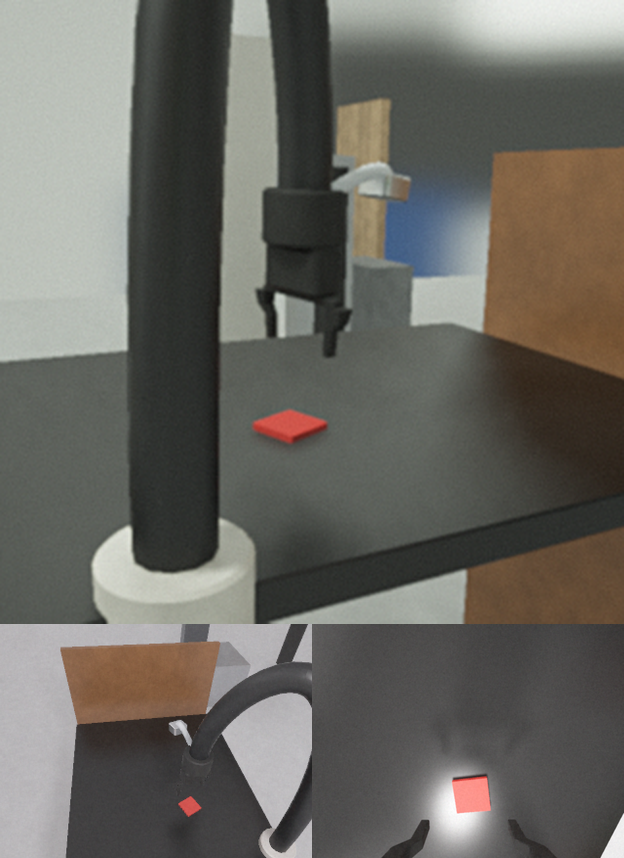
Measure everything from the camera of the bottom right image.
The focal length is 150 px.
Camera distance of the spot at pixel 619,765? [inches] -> Looks like 8.2 in.
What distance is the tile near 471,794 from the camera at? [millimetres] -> Roughly 216 mm from the viewpoint.
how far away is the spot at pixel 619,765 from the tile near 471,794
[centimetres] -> It's about 20.4 cm.
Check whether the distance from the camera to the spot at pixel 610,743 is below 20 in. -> Yes.
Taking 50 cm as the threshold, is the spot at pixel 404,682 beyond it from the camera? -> No.
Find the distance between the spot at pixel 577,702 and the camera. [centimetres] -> Somewhere near 19.8 cm.
